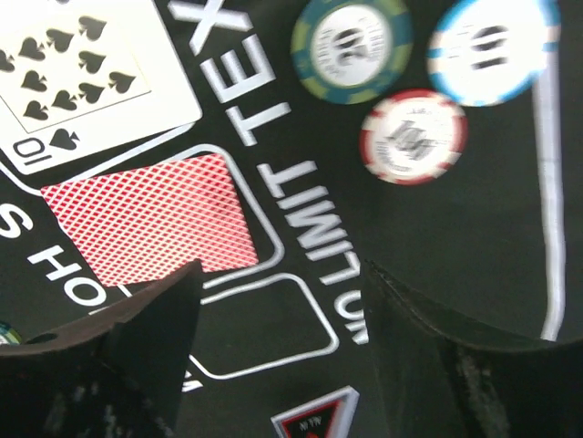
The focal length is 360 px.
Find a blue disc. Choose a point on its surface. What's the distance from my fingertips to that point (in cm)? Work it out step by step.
Where the fingertips would meet: at (280, 268), depth ~ 14.9 cm
Blue disc: at (490, 46), depth ~ 12.6 cm
Forward = object depth - fingertip depth = 12.6 - 14.9 = -2.3 cm
Right of the fingertips ~ 7.6 cm
Down from the fingertips ~ -8.2 cm
Straight-line distance = sqrt(forward**2 + right**2 + down**2) = sqrt((-2.3)**2 + 7.6**2 + (-8.2)**2) = 11.4 cm
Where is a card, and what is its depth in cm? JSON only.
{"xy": [140, 223], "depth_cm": 17.1}
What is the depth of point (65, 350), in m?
0.062
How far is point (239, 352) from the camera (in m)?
0.227
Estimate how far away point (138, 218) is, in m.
0.170
